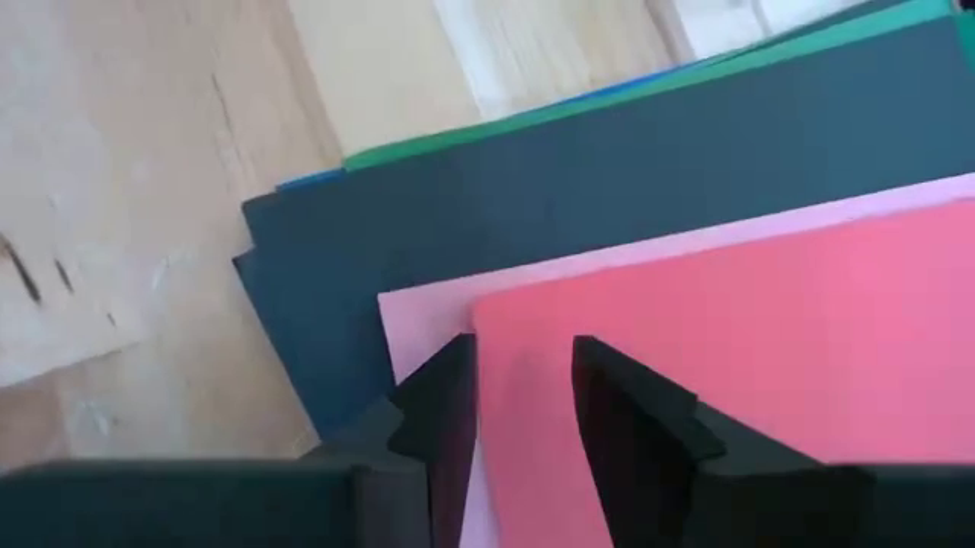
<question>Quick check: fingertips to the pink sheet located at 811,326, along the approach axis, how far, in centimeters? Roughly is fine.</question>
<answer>approximately 5 cm</answer>
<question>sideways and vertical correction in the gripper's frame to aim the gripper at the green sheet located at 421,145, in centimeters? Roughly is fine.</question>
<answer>left: 3 cm, up: 4 cm</answer>
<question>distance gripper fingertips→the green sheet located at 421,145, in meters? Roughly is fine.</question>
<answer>approximately 0.06 m</answer>
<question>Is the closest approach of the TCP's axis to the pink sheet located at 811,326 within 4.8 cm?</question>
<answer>no</answer>
